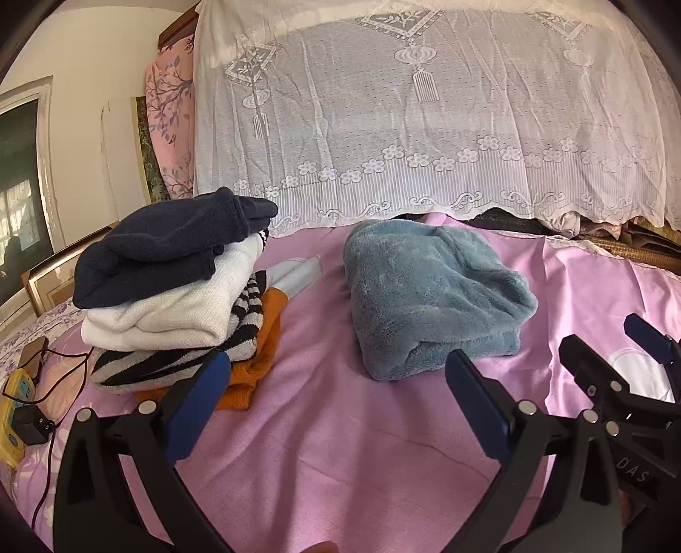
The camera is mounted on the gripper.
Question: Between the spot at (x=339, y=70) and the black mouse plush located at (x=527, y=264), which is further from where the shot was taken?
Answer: Not in the image.

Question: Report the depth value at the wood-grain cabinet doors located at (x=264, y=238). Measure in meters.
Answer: Wood-grain cabinet doors not visible.

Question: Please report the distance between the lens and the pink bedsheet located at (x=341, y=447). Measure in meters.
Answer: 0.162 m.

